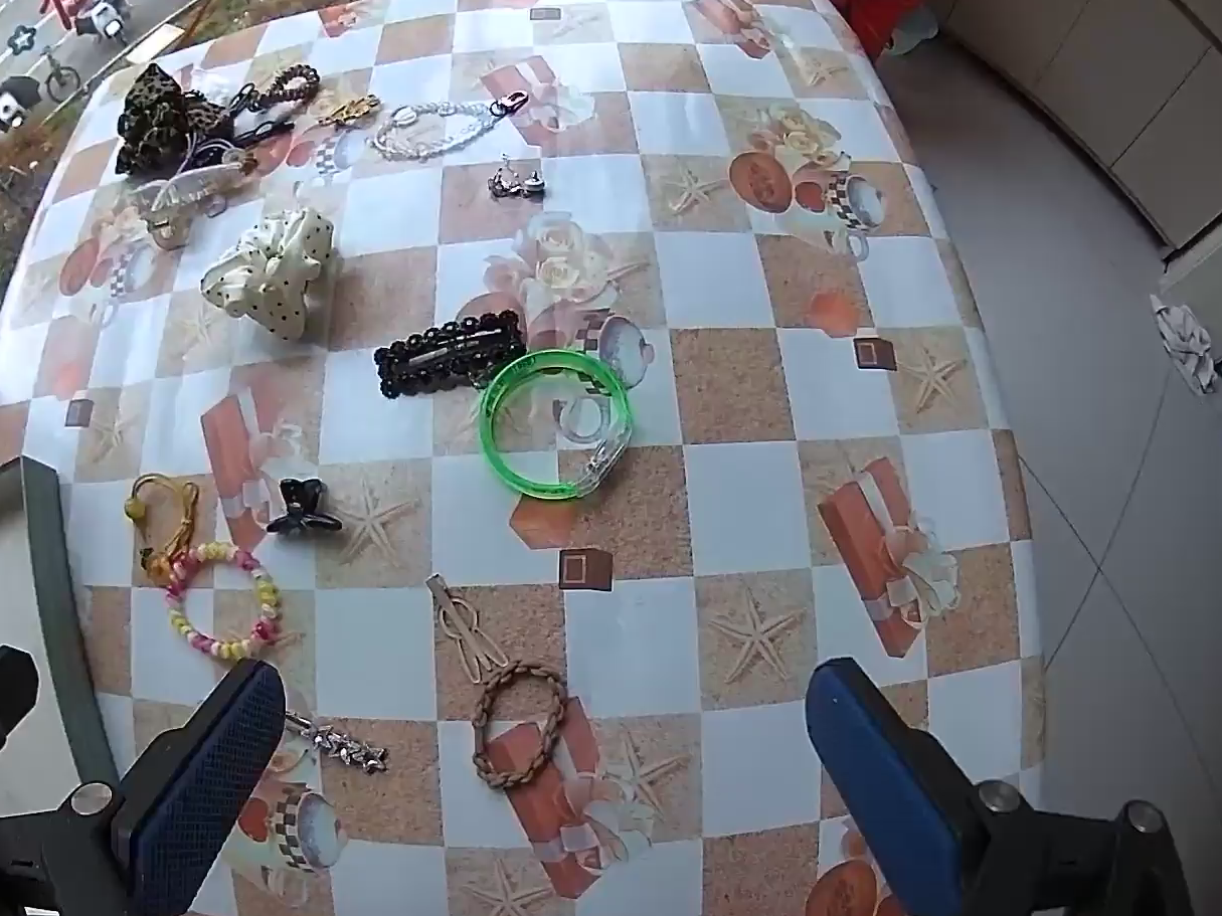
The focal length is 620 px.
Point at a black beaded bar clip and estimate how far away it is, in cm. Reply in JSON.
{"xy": [450, 354], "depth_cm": 31.9}
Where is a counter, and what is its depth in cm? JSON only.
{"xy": [812, 367], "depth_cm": 31.7}
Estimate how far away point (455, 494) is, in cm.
31.2
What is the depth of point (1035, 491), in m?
0.869
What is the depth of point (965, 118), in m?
1.064
